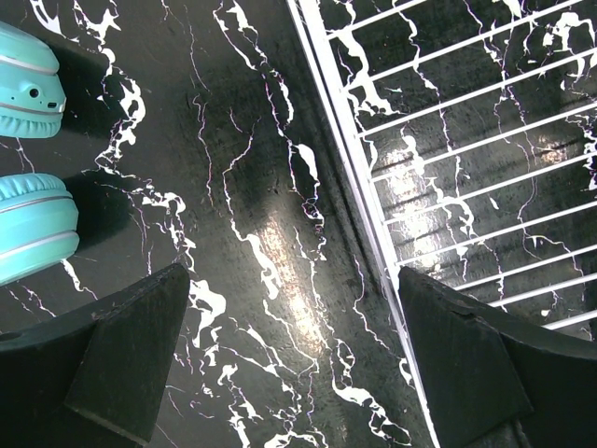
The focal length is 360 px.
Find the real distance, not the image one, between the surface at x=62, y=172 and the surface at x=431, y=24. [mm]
271 mm

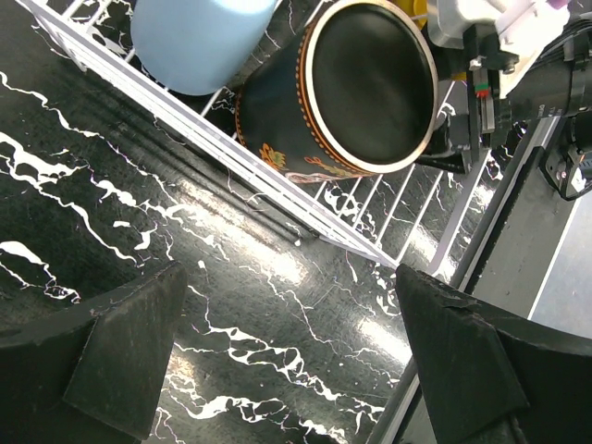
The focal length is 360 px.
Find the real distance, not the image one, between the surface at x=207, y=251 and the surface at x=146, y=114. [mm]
117 mm

